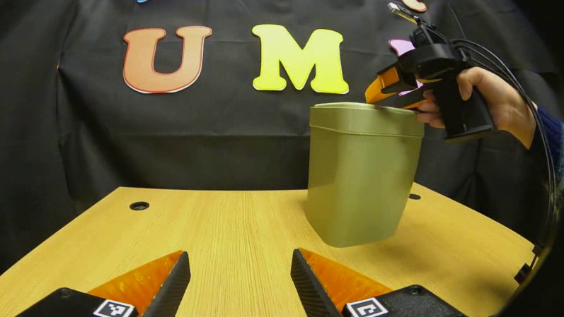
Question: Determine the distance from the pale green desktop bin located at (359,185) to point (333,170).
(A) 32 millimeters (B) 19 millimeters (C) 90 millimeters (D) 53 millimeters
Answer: D

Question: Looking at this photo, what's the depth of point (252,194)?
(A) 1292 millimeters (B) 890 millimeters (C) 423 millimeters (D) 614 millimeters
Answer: D

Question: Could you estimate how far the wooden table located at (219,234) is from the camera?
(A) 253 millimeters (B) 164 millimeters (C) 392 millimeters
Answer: C

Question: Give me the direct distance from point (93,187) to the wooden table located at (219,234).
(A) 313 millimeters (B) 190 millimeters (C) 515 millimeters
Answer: C

